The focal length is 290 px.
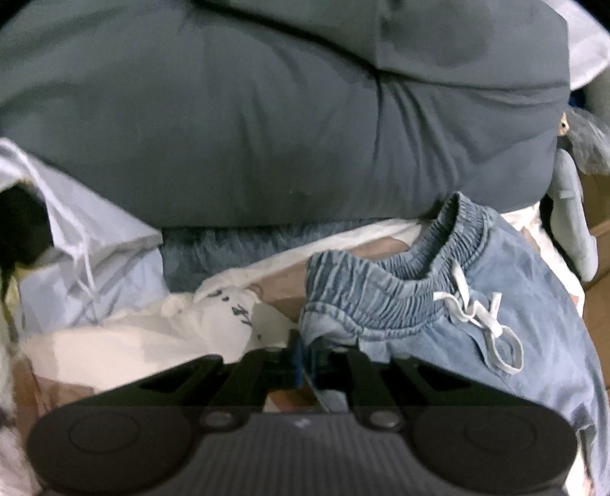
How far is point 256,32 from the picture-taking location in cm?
14.6

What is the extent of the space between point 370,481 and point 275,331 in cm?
19.9

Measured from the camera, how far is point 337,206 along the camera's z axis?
290 millimetres

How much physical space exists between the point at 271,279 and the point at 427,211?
0.770ft

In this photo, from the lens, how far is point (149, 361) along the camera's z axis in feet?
0.553

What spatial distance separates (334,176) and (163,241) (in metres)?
0.184

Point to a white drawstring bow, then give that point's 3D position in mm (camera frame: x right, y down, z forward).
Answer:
(484,324), at (186, 56, 236)

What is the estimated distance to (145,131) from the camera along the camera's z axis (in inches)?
6.01

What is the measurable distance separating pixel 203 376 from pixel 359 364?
0.051 m

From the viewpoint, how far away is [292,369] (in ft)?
0.327

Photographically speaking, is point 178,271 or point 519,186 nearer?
point 178,271

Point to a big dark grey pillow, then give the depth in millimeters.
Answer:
(267, 126), 192 millimeters

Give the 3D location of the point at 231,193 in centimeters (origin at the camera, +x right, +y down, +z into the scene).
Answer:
(-6.0, -6.5, 22.8)

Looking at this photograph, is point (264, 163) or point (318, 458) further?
point (264, 163)

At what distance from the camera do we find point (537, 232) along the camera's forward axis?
391 mm

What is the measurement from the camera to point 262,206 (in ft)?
0.832

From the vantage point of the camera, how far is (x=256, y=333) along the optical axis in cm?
22.2

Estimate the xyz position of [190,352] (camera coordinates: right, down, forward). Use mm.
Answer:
(-84, 62, 190)
